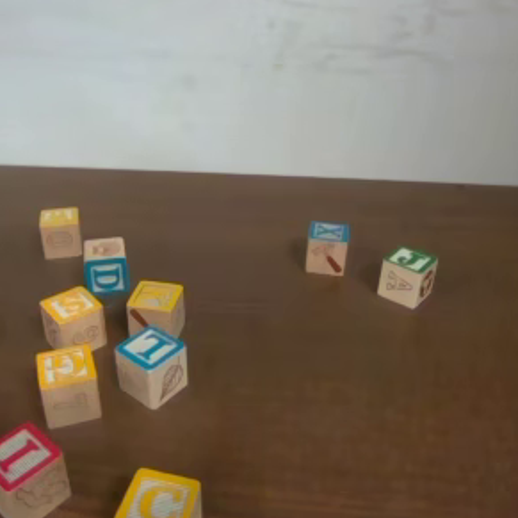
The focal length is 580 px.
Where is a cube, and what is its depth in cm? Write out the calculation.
Location: (22, 467)
Endpoints: (0, 440), (49, 512)
Apparent span = √((49 − 0)² + (512 − 440)²) = 87 px
Actual span ≈ 4.1 cm
Depth = focal length × actual span / apparent span = 580 × 4.1 / 87 = 27.3 cm
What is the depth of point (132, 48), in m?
0.570
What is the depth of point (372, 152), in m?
0.602
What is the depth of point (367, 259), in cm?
47.4
